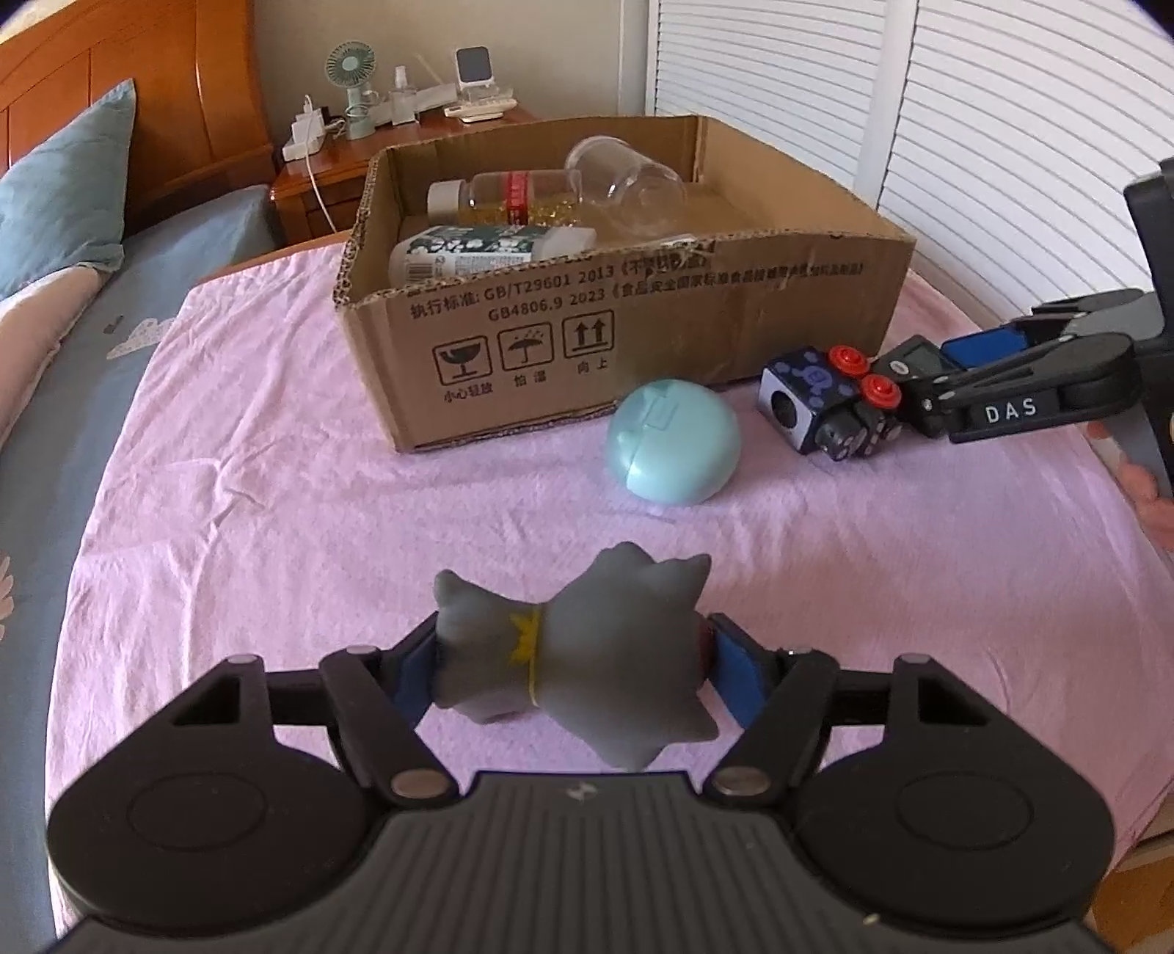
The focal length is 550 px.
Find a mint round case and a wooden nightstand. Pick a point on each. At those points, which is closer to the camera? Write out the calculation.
Mint round case: at (672, 439), depth ≈ 19.8 cm
Wooden nightstand: at (348, 152), depth ≈ 76.1 cm
Compare the depths: 19.8 < 76.1
Closer to the camera: mint round case
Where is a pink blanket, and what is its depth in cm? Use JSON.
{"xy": [257, 514], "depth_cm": 20.6}
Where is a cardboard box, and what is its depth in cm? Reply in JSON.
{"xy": [624, 330], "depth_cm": 20.5}
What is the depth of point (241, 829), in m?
0.04
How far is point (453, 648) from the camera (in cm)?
12.7
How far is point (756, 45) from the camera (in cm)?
64.6
